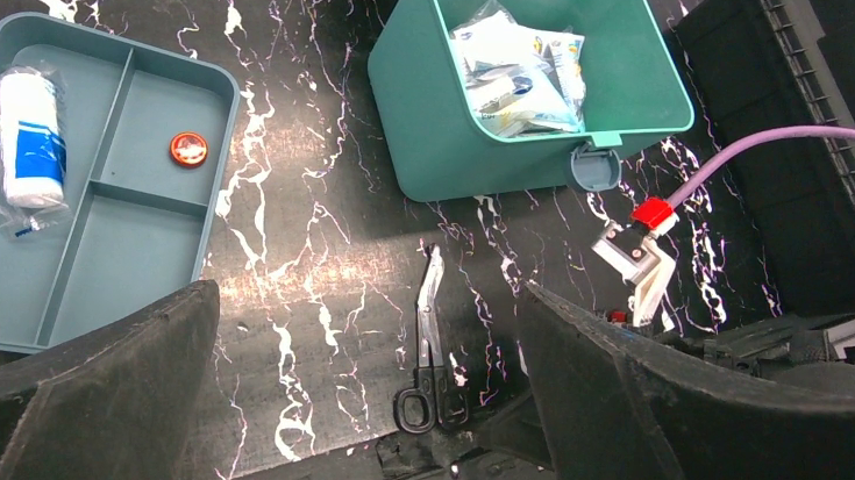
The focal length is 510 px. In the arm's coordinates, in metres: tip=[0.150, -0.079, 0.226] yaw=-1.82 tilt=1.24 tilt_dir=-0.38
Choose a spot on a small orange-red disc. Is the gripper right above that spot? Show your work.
Small orange-red disc: at (189, 147)
Spot straight below the gripper: (251, 359)
Error right in the picture ≈ -0.058 m
Error up in the picture ≈ 0.146 m
Picture right, in the arm's axes = (cos(yaw), sin(yaw)) = (cos(-1.82), sin(-1.82)) = (-0.247, -0.969)
Picture up, in the arm's axes = (-sin(yaw), cos(yaw)) = (0.969, -0.247)
Move = error right × picture right + error up × picture up = -0.058 × (-0.247, -0.969) + 0.146 × (0.969, -0.247) = (0.156, 0.020) m
Goal = tip + move = (0.150, -0.079) + (0.156, 0.020) = (0.306, -0.059) m
Distance to move = √(0.156² + 0.020²) = 0.157 m
Lined up (within 0.02 m)? 0.157 ≥ 0.02, so no
